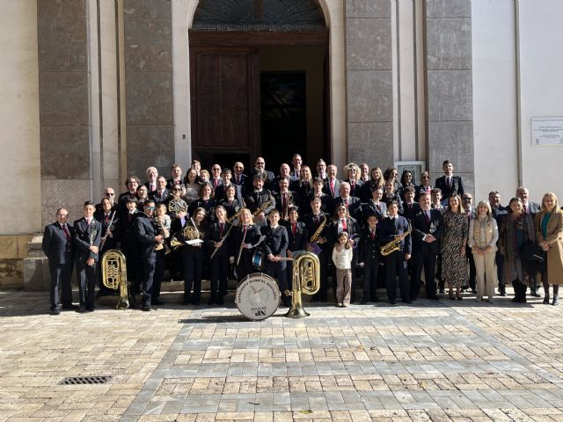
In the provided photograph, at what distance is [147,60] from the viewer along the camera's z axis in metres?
12.9

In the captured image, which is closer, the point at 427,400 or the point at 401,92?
the point at 427,400

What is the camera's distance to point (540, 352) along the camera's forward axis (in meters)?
7.42

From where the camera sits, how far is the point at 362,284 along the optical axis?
1135 cm

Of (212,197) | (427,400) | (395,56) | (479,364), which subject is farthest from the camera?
(395,56)

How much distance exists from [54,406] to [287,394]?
206cm

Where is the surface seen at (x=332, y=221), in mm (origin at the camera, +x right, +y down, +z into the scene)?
(809, 176, 10516)

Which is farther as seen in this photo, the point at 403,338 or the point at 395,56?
the point at 395,56

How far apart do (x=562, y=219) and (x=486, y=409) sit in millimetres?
6094

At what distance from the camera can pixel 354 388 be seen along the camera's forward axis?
6164 millimetres

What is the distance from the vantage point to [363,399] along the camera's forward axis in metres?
5.82

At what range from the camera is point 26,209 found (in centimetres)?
1281

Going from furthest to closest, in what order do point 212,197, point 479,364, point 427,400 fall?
1. point 212,197
2. point 479,364
3. point 427,400

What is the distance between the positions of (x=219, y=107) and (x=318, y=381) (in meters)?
8.38

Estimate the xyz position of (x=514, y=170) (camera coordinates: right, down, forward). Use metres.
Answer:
(4.66, -0.80, 13.18)

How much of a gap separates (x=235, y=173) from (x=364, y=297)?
10.5ft

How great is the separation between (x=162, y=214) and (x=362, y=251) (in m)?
3.31

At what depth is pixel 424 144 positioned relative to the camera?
1314 cm

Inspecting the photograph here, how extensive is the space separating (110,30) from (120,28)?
0.70 feet

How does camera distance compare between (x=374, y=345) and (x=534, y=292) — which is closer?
(x=374, y=345)

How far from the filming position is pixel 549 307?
10289 millimetres

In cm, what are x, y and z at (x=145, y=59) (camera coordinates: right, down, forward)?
(-266, -297, 1288)

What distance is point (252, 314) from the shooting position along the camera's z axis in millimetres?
9172
